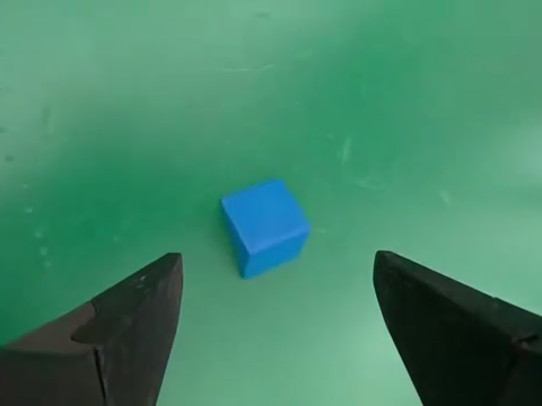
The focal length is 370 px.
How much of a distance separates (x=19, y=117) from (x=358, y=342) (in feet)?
0.643

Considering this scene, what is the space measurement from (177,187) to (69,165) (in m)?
0.042

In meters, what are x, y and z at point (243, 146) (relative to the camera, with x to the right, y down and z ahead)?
(-0.012, -0.025, 0.161)

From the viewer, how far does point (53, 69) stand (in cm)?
12.4

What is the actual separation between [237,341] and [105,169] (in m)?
0.100

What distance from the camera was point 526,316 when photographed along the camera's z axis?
2.71 inches

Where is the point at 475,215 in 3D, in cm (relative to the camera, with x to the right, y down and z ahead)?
(12.7, 0.8, 23.6)

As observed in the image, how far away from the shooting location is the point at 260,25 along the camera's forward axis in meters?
0.155

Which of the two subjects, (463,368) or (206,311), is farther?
(206,311)

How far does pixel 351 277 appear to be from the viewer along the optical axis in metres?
0.200

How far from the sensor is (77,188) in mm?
133

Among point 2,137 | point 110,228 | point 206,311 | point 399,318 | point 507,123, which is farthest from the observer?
point 507,123

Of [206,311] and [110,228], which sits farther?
[206,311]

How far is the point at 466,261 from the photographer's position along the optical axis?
23.9cm

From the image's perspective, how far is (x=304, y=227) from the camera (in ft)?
0.512

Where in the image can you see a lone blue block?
(263, 227)

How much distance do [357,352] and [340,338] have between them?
16 mm

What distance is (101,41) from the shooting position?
0.424 feet
